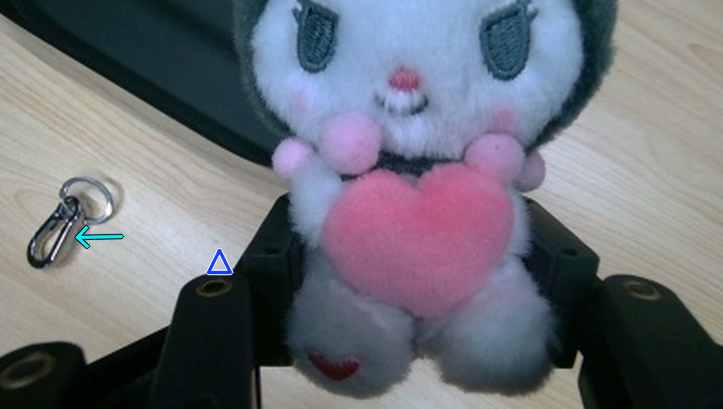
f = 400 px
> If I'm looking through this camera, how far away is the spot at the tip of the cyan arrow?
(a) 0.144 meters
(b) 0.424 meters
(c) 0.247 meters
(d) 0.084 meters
(c) 0.247 meters
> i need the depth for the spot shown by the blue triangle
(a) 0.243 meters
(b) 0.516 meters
(a) 0.243 meters
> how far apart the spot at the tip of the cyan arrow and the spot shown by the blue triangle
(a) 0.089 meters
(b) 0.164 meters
(a) 0.089 meters
